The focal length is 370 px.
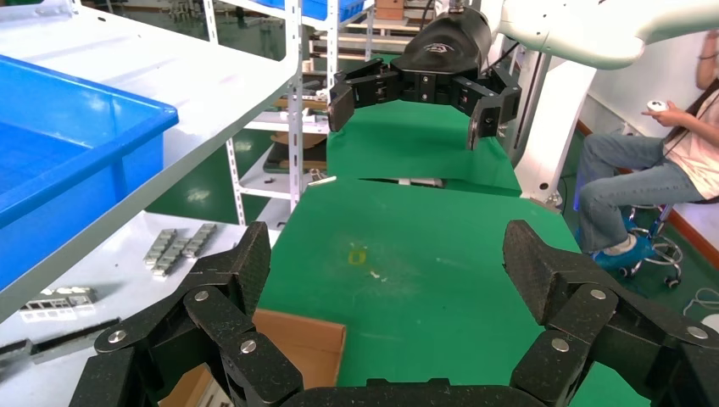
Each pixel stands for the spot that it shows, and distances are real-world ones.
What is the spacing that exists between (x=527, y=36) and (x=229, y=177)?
231.2 centimetres

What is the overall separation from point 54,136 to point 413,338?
1.715ft

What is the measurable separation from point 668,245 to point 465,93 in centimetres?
275.4

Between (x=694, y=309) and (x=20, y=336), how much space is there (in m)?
2.777

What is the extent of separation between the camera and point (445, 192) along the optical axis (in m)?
0.911

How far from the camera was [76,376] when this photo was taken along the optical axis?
593 millimetres

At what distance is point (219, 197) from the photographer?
7.666 feet

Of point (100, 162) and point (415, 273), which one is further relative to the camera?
point (415, 273)

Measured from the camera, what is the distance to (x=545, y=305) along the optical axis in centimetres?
12.4

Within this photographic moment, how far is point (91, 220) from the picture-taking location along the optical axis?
0.292 meters

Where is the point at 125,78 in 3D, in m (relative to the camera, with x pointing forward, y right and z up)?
(0.581, -0.372, 0.206)

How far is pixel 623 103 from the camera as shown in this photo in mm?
3003

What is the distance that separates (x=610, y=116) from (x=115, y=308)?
3.749 meters

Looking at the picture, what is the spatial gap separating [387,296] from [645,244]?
214.7 centimetres

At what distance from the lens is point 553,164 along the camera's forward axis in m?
1.875

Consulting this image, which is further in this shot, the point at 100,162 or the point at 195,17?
the point at 195,17

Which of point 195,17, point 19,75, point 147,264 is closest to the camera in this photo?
point 19,75

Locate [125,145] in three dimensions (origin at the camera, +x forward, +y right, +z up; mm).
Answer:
(303, -194, 52)

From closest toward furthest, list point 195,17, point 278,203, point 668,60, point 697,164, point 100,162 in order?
point 100,162
point 697,164
point 278,203
point 668,60
point 195,17

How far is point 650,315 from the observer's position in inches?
3.81

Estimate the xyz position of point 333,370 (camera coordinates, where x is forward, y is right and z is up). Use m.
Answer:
(0.495, -0.036, -0.219)

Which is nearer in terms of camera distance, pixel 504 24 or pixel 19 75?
pixel 19 75

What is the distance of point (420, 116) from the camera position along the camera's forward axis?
4.687ft
